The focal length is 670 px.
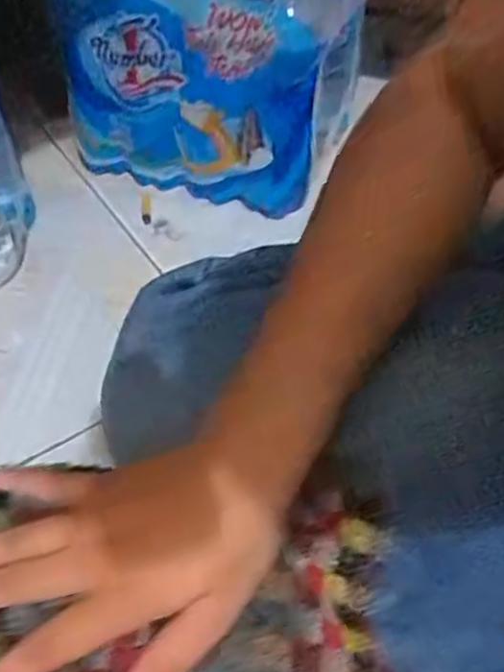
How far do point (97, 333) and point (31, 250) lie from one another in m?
0.117

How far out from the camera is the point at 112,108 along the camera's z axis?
70.0 centimetres

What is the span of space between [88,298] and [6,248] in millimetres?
92

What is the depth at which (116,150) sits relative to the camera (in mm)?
735

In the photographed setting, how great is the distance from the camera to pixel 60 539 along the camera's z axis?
286 millimetres

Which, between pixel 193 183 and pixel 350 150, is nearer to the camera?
pixel 350 150

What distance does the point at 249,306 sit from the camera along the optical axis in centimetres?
41.0

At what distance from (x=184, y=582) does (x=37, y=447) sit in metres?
0.318

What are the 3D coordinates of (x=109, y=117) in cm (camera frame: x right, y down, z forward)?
(-14.6, -21.2, 70.8)

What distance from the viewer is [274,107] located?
0.638 m

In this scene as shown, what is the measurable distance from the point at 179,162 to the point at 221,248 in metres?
0.096

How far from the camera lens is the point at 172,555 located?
27.5 centimetres

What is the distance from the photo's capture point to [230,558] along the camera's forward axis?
27.7 centimetres

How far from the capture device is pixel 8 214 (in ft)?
2.169

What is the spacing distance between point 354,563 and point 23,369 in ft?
1.283

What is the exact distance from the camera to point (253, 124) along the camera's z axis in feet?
2.147

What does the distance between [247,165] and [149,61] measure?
4.98 inches

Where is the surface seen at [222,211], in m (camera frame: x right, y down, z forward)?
(-0.035, -0.126, 0.747)

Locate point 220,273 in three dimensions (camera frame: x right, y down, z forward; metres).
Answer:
(-0.021, -0.036, 0.423)
